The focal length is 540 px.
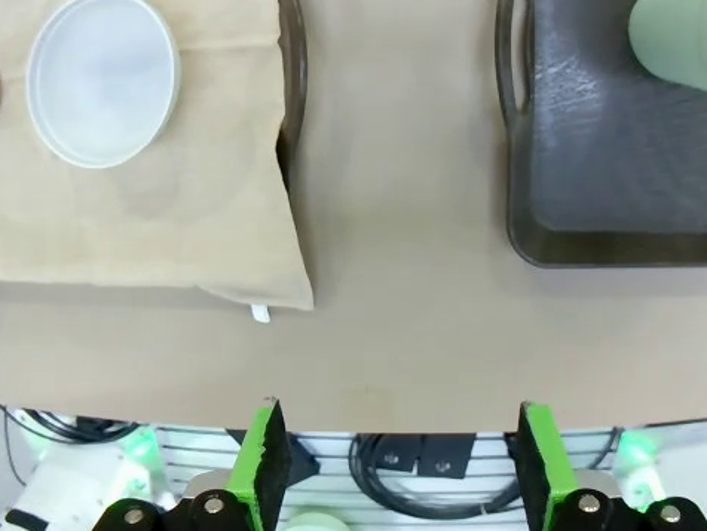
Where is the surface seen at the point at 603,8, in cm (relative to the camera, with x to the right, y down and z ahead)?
(16.3, -17.2, 30.3)

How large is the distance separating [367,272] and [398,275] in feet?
0.074

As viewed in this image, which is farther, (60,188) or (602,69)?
(60,188)

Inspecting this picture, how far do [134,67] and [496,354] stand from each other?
1.122 ft

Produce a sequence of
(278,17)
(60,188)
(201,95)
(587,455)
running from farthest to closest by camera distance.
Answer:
1. (587,455)
2. (60,188)
3. (201,95)
4. (278,17)

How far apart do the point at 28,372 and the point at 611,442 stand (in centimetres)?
66.7

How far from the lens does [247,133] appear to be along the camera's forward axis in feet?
1.144

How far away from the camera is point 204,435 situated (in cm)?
64.2

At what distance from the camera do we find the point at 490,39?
1.066 feet

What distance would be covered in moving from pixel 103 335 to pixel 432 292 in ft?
0.927

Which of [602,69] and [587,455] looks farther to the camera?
[587,455]

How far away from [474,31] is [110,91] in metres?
0.255

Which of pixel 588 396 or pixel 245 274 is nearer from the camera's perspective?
pixel 245 274

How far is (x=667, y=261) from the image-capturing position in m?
0.338

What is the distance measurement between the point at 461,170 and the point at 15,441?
6.400ft

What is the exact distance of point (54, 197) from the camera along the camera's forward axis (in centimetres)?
38.1

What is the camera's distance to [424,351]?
1.342 feet

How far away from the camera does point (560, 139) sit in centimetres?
33.8

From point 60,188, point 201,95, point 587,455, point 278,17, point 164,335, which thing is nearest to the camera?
point 278,17

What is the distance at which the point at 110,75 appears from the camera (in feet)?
1.123

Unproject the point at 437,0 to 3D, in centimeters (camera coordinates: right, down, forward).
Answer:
(5.2, -17.2, 31.9)

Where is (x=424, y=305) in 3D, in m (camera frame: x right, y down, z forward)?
(0.052, 0.030, 0.396)

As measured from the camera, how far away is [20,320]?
0.439 meters
